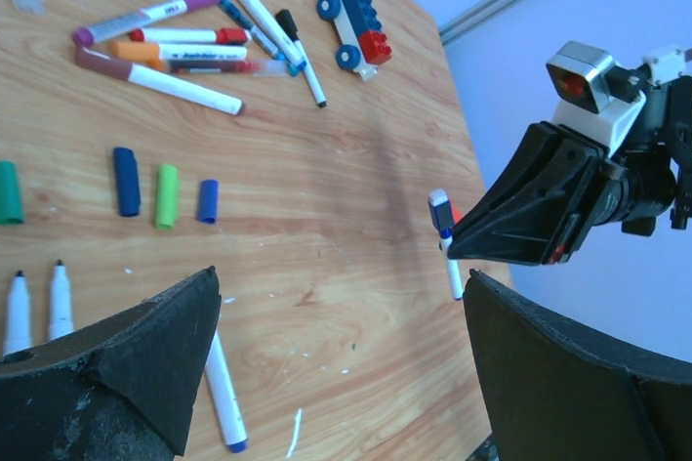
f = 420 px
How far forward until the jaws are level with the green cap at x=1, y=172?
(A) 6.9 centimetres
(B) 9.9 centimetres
(A)
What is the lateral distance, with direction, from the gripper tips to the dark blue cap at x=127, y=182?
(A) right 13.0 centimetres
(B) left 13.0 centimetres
(B)
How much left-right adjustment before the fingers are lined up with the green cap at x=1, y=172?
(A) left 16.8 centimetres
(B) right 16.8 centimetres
(A)
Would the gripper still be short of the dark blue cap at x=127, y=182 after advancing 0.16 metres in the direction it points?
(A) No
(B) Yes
(A)
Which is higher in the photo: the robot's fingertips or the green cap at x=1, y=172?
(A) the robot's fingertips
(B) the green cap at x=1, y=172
(B)
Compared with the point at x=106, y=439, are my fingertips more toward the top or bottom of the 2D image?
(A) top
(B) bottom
(A)
